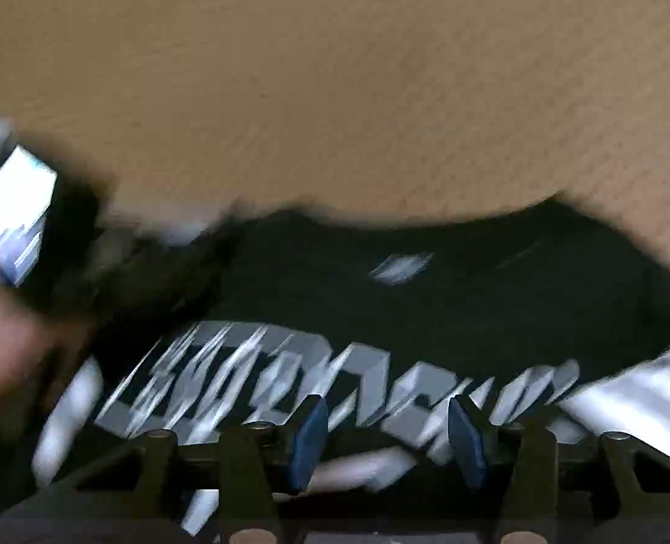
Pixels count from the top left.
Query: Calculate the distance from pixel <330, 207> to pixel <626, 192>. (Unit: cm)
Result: 23.7 cm
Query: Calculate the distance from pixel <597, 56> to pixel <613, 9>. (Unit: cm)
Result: 4.0 cm
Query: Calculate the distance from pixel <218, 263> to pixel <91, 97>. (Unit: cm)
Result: 28.0 cm
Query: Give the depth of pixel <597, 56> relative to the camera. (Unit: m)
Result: 0.267 m
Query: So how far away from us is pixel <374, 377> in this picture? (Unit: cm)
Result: 23.6 cm
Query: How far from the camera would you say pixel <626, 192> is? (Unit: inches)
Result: 11.3 in
